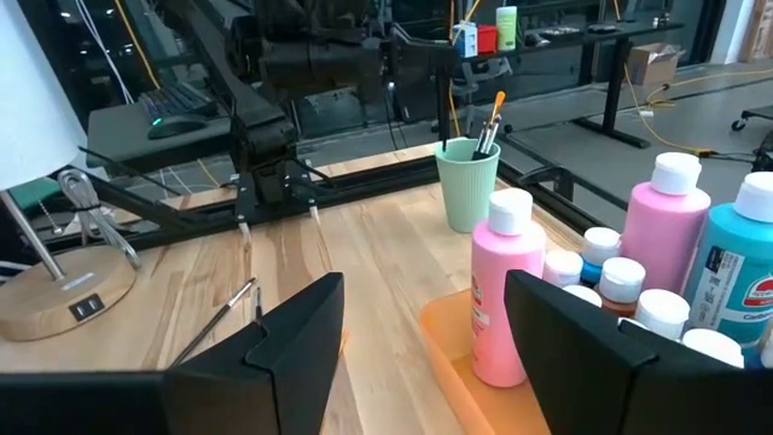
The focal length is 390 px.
Operator: Picture-wise, does getting the mint-green cup to the tray located at (x=500, y=411) require moving it down or up?
Robot: down
Operator: Hey, the gripper's getting a bit close to the mint-green cup — which way should it scoot sideways to line up?
Robot: right
Operator: Someone wants to drag the tray located at (x=500, y=411) to the pink bottle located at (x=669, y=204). Do they drag it right or left in the picture?
Robot: right
Operator: If the mint-green cup is the reference, is the tray located at (x=500, y=411) farther from the camera or closer?
Robot: closer
Operator: Compared with the pink bottle, is the mint-green cup closer to the camera or farther from it?
Robot: farther
